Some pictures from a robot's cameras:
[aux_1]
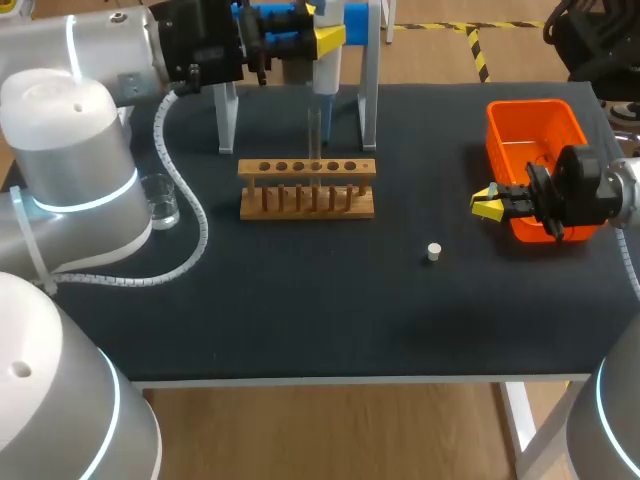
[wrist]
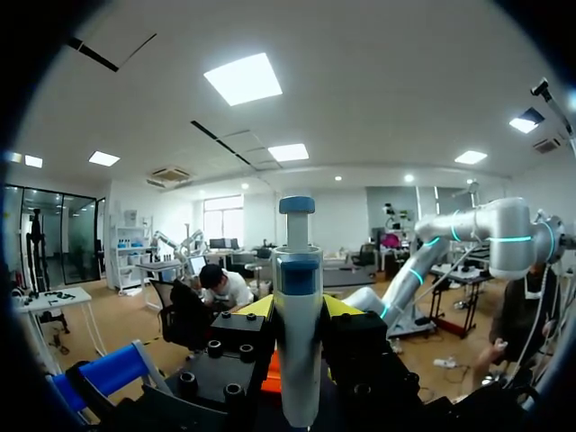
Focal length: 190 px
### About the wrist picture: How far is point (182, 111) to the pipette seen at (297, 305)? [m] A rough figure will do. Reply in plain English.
Close to 2.4m.

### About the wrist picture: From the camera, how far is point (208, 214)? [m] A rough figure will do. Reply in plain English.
Somewhere near 5.7m.

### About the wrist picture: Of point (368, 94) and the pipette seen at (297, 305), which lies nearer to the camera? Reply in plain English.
The pipette seen at (297, 305) is nearer the lens.

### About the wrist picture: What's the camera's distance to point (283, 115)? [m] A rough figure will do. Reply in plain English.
It's about 2.0m away.

